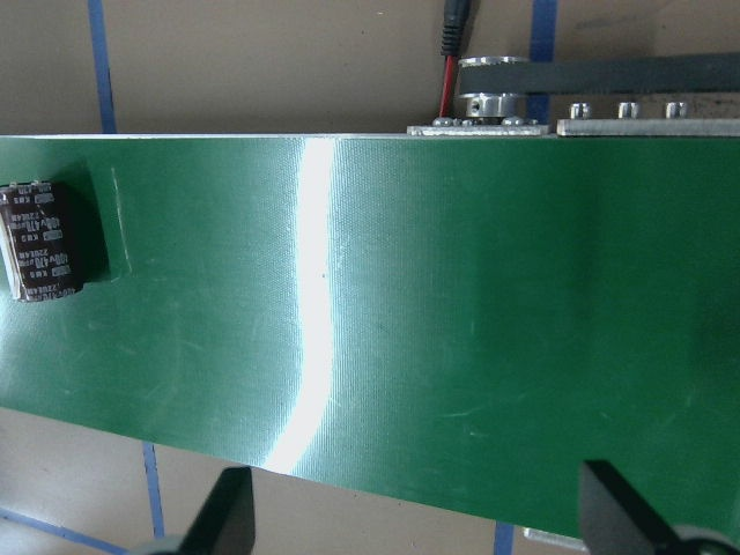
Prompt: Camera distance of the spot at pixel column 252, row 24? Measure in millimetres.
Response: Maybe 271 millimetres.

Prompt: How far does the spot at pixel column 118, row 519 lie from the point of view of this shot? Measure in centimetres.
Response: 40.6 centimetres, roughly.

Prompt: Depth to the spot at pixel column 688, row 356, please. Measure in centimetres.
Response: The camera is 18.1 centimetres from the spot at pixel column 688, row 356.

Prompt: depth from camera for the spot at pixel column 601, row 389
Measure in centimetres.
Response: Estimated at 19.3 centimetres.

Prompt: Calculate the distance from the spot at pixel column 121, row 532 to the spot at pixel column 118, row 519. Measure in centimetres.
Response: 1.2 centimetres

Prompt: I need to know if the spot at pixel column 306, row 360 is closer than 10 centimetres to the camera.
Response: no

